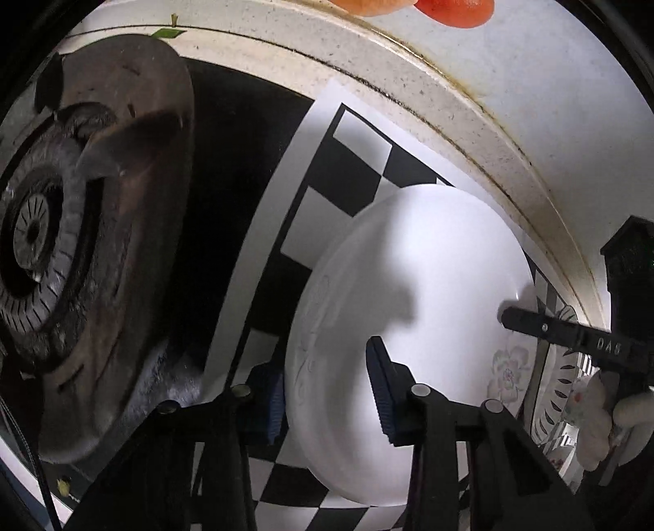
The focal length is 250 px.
Input: As seen in the photo, which lies farther from the camera: point [269, 429] or point [424, 146]?
Output: Depth comparison of point [269, 429] and point [424, 146]: the farther is point [424, 146].
Input: As seen in the photo, which lies farther from the camera: point [513, 346] or point [239, 209]?
Output: Depth comparison of point [513, 346] and point [239, 209]: the farther is point [513, 346].
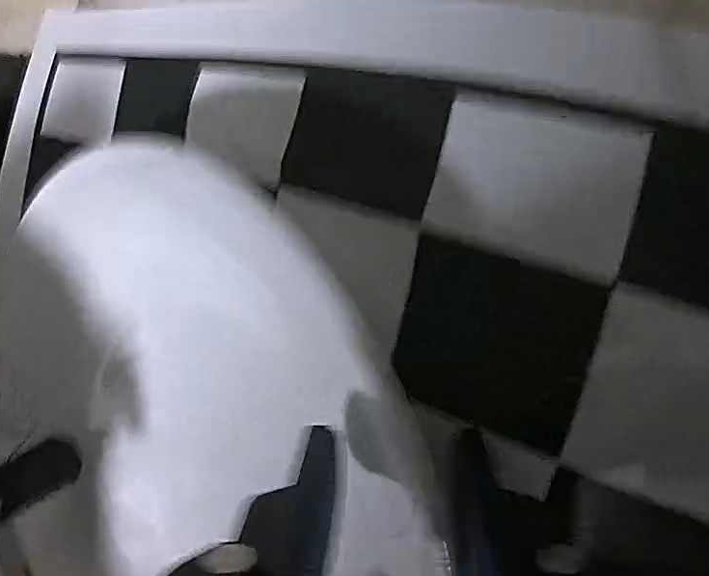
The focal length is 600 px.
Input: As seen in the photo, which lies farther from the camera: point [559, 36] or point [93, 62]?
Output: Depth comparison of point [559, 36] and point [93, 62]: the farther is point [93, 62].
Input: As seen in the photo, which lies farther from the camera: point [255, 527] or point [318, 96]?
Output: Depth comparison of point [255, 527] and point [318, 96]: the farther is point [318, 96].
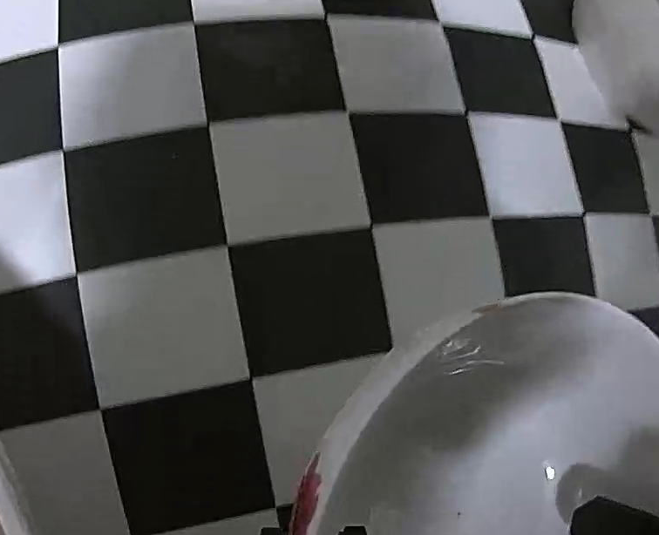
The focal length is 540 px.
Input: As seen in the photo, which lies farther from the camera: point [107, 506] or point [533, 84]?
Output: Depth comparison of point [107, 506] and point [533, 84]: the farther is point [533, 84].
